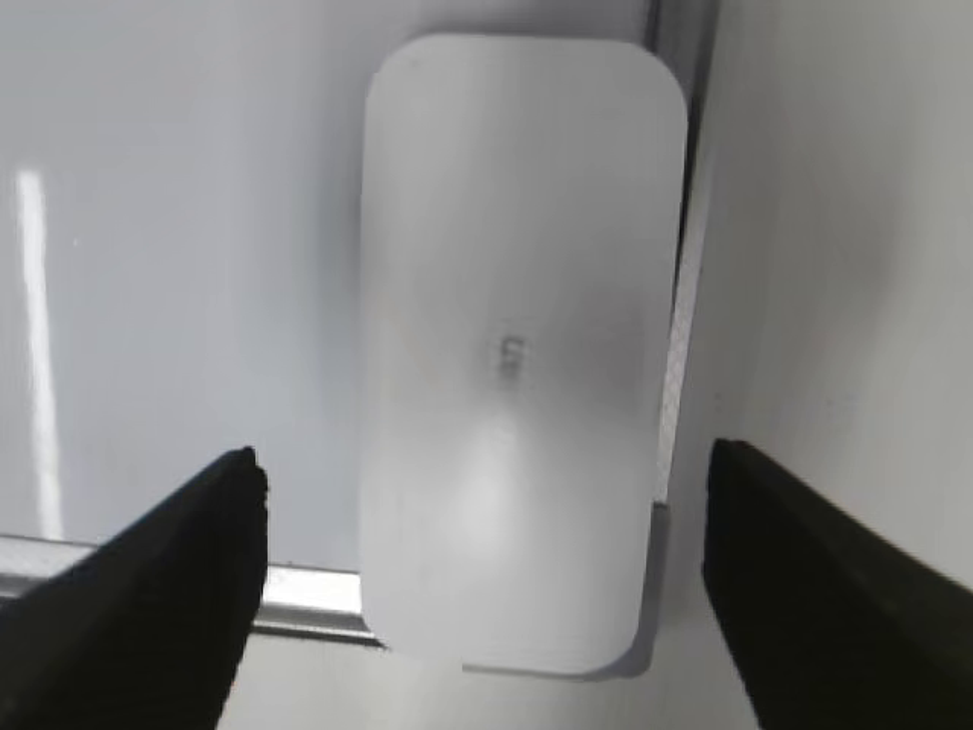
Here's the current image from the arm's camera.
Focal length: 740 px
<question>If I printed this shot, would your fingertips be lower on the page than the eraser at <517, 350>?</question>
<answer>Yes.</answer>
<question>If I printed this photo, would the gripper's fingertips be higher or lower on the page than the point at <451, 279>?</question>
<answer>The gripper's fingertips are lower in the photo.</answer>
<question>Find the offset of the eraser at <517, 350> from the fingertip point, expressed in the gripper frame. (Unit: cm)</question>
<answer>You'd move 0.8 centimeters right, 0.7 centimeters up and 3.9 centimeters forward.</answer>
